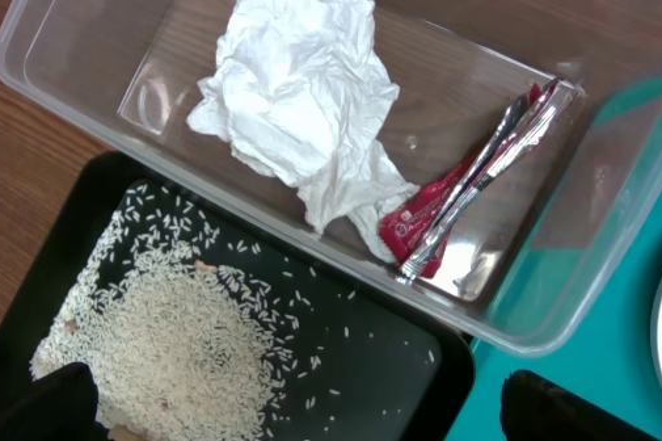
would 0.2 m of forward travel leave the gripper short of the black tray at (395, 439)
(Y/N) N
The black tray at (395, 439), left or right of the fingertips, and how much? right 0.061 m
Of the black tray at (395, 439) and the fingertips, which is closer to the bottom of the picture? the black tray at (395, 439)
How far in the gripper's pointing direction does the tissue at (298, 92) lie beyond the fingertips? 0.211 m
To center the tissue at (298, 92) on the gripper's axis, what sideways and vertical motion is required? left 0.002 m; up 0.036 m
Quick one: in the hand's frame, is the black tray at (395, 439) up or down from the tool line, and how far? down 0.166 m
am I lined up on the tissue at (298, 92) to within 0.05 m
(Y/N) Y
